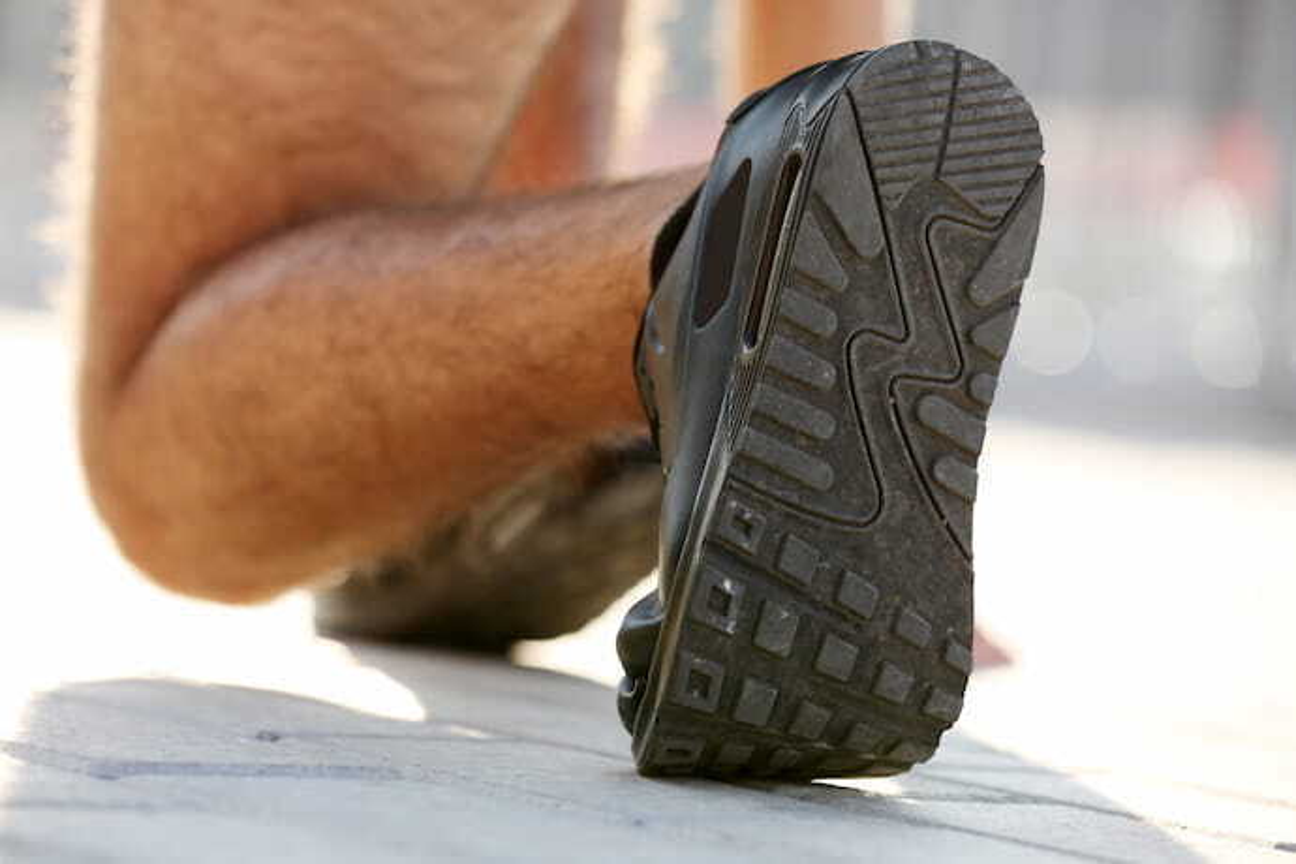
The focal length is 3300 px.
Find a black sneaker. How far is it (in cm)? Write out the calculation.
Pixel: (827, 414)
Endpoints: (759, 774), (900, 47)
Size in pixels = √((900 - 759)² + (774 - 47)²) = 741 px
True size ≈ 24.0 cm
Depth = focal length · true size / size in pixels = 3300 · 24.0 / 741 = 106.9 cm
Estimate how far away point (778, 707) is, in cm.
106.1
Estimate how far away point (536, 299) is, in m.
1.22
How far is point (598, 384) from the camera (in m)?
1.23
